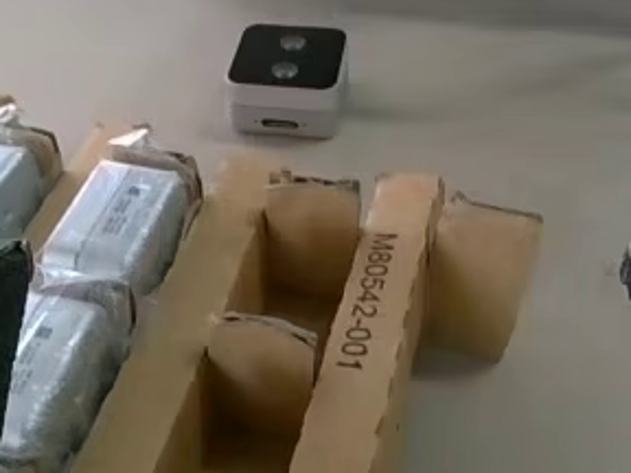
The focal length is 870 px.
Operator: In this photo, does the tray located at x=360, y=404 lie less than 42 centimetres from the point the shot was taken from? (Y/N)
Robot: Y
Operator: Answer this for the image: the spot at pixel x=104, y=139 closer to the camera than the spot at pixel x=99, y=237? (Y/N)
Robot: N
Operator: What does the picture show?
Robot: A cardboard divider tray, partly filled with plastic-wrapped silver-grey items, sits on a pale surface near a small white device with a black top.
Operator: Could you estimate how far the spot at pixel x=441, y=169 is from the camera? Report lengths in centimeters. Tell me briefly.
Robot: Maybe 29.5 centimetres.
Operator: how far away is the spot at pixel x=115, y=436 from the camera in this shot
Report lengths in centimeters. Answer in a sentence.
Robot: Its depth is about 18.4 centimetres.
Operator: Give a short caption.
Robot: Cardboard tray with plastic-wrapped items
